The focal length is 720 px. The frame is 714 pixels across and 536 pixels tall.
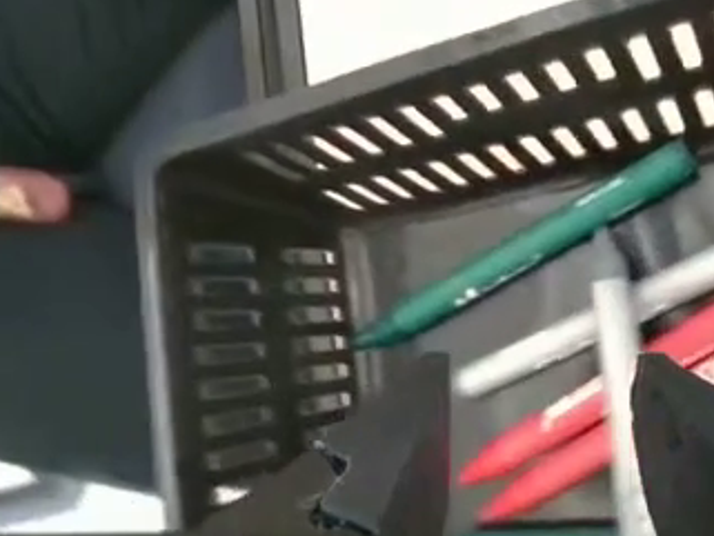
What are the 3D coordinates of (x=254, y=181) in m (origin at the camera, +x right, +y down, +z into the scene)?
(-0.020, -0.018, 0.155)

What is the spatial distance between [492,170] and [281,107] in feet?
0.152

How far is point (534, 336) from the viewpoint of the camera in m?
0.152

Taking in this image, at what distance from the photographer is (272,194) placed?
0.163 metres

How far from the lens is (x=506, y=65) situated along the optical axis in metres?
0.114

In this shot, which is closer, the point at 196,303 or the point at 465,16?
the point at 196,303

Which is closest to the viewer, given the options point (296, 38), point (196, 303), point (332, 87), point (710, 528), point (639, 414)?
point (710, 528)

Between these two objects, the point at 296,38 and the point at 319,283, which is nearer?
the point at 319,283

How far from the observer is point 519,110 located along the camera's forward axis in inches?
5.04

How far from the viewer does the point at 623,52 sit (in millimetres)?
109

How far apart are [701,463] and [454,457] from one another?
93 mm

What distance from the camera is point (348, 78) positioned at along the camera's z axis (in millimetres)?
126

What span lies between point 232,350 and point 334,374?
2.9 centimetres

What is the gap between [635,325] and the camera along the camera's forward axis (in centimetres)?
13.6

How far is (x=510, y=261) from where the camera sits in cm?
15.5

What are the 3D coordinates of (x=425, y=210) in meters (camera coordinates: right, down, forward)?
(0.017, -0.014, 0.171)

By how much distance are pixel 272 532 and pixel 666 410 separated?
5.2 cm

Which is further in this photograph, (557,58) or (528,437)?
(528,437)

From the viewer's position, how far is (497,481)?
0.157 m

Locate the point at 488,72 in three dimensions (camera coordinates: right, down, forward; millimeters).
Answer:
(22, -32, 117)

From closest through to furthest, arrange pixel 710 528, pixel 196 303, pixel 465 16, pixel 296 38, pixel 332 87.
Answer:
pixel 710 528 → pixel 332 87 → pixel 196 303 → pixel 465 16 → pixel 296 38

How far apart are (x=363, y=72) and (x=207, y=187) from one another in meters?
0.046

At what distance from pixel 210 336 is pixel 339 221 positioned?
0.145 ft
